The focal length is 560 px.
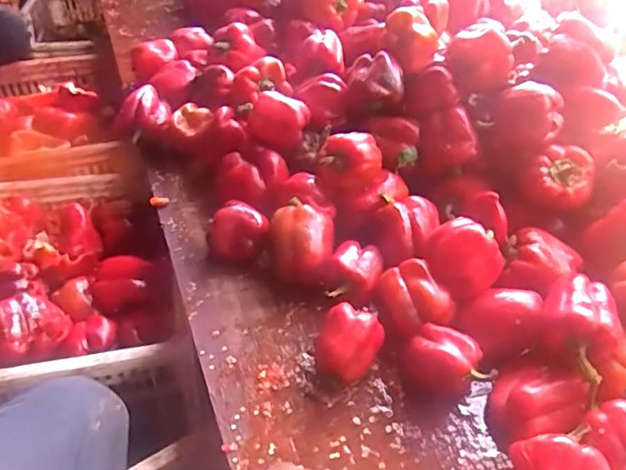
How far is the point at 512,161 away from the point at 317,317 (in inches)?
13.03

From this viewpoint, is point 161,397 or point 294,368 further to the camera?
point 161,397

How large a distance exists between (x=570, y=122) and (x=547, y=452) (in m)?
0.447

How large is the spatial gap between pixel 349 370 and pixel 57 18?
1.389 meters

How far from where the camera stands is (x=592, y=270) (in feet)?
2.197

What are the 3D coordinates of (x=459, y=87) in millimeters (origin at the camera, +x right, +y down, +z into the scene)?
(196, -197, 745)

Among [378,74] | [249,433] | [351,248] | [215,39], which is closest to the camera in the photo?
[249,433]

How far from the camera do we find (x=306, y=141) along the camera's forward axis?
0.799 meters

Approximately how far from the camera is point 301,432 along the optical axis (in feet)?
1.846

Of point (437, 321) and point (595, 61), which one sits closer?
point (437, 321)

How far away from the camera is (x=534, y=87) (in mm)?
699

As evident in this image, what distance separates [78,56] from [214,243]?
0.735 meters

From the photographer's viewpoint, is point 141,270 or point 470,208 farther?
point 141,270

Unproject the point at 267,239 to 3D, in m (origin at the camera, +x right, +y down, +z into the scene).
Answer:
(-0.057, 0.006, 0.696)

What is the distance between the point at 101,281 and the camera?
776 millimetres

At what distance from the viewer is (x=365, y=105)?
0.773 meters

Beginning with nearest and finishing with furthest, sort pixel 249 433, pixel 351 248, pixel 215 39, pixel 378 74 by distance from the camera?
pixel 249 433, pixel 351 248, pixel 378 74, pixel 215 39

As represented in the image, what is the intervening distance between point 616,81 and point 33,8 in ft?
4.653

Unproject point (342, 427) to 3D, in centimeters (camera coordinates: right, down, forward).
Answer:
(3.0, 19.6, 56.7)

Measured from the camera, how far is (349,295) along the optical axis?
64.5 centimetres

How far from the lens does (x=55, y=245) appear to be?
0.817 metres

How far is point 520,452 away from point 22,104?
1.023 m

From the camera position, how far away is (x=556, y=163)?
2.258 ft
